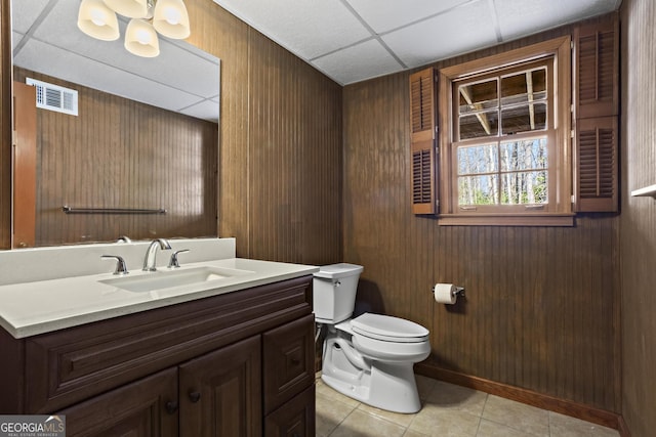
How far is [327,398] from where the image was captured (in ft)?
6.81

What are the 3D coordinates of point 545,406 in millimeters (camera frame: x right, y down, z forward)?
(1321, 1144, 1957)

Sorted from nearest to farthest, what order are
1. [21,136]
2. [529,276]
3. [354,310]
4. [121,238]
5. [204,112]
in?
[21,136] < [121,238] < [204,112] < [529,276] < [354,310]

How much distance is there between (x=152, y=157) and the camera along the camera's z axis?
1.46 m

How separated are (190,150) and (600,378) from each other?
2.58 m

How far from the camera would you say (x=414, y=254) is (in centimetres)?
244

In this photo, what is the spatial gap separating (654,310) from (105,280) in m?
2.03

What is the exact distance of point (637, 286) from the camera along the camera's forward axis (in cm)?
147

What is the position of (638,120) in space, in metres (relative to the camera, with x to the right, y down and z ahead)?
(1.37, -0.44, 1.43)

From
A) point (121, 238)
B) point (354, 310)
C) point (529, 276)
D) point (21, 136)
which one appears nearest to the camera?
point (21, 136)

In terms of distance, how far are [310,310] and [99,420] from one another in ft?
2.61

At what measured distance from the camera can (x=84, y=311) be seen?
0.75 m

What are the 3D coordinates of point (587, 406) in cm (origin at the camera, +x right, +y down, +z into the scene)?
(150, 109, 186)

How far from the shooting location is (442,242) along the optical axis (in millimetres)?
2322

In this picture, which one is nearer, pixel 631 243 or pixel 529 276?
pixel 631 243

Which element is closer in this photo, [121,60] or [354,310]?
[121,60]

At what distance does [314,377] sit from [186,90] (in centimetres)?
151

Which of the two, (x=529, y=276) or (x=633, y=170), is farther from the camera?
(x=529, y=276)

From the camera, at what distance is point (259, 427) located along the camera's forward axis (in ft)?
3.75

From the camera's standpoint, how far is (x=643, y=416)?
1361mm

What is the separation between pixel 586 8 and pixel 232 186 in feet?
7.15

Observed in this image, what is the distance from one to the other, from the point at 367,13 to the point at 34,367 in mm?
2036

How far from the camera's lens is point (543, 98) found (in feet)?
6.68
